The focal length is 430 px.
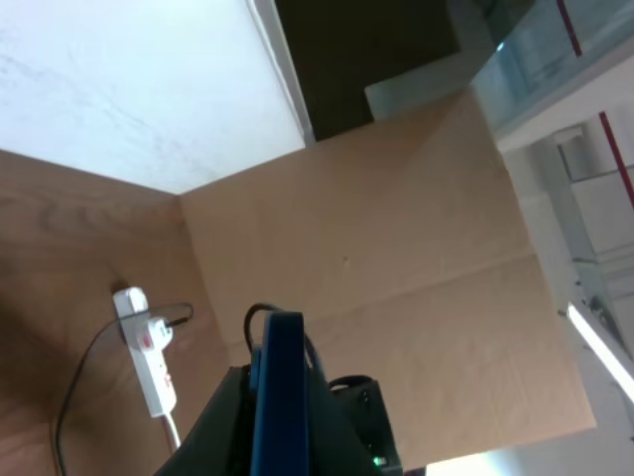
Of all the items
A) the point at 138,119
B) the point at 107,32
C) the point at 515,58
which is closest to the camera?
the point at 107,32

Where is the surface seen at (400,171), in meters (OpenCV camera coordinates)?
(0.195, -0.158, 1.038)

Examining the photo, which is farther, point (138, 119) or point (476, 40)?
point (476, 40)

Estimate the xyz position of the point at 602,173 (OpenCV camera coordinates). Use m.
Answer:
(1.880, -0.424, 2.992)

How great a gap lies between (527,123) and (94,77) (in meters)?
3.046

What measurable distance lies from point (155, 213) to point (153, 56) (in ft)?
1.870

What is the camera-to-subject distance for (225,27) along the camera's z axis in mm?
415

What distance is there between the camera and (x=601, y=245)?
9.765 feet

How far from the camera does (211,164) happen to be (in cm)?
91.8

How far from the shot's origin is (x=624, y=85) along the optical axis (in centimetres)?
244.1

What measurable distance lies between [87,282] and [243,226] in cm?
50.8

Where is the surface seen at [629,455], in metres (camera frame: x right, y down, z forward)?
(2.237, 1.566, 3.274)

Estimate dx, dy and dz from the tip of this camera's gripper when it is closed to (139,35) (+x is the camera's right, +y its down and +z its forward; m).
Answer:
(-0.152, -0.218, 0.280)

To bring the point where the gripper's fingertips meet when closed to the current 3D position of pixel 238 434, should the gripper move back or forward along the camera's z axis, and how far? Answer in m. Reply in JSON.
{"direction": "back", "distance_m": 0.026}

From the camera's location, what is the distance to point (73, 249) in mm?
596

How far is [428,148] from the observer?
1032mm

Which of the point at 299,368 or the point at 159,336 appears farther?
the point at 159,336

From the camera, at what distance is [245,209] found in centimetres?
108.1

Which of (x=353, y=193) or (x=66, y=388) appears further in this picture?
(x=353, y=193)

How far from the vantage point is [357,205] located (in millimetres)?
1049

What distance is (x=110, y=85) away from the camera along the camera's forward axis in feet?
1.445

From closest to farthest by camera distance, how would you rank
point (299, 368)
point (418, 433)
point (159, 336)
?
point (299, 368), point (159, 336), point (418, 433)

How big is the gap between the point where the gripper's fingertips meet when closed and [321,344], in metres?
0.984

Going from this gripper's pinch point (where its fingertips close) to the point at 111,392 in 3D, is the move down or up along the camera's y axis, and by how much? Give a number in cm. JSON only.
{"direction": "down", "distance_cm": 18.4}

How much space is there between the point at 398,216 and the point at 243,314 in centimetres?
45.1

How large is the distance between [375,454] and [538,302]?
0.864 metres

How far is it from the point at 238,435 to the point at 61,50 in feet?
1.359
